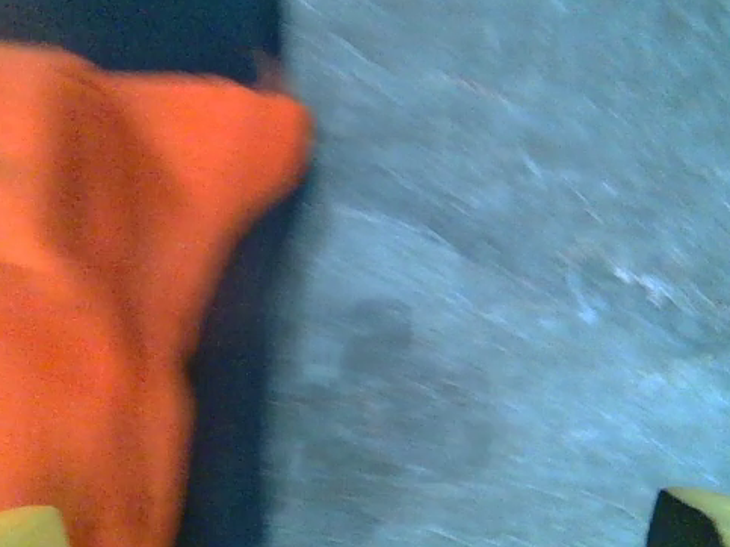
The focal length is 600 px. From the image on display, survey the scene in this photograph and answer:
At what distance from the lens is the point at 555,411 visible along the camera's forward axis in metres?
0.210

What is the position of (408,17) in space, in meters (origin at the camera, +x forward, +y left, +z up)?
(0.224, -0.016, 0.094)

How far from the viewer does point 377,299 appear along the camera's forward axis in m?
0.214

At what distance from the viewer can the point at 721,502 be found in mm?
84

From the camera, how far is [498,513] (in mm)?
207

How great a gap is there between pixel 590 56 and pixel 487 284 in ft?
0.302

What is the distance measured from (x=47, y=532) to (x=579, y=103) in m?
0.210

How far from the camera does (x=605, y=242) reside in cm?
21.6

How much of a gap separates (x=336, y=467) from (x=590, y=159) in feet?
0.471

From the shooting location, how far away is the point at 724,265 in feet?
0.704

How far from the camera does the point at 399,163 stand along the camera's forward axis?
0.718 feet

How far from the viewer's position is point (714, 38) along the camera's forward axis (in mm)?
222

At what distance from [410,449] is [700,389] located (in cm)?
10.5

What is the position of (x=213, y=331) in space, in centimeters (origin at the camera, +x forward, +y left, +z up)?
(21.3, 5.5, -2.1)

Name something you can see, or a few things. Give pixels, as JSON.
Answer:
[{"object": "orange shirt", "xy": [21, 313]}]
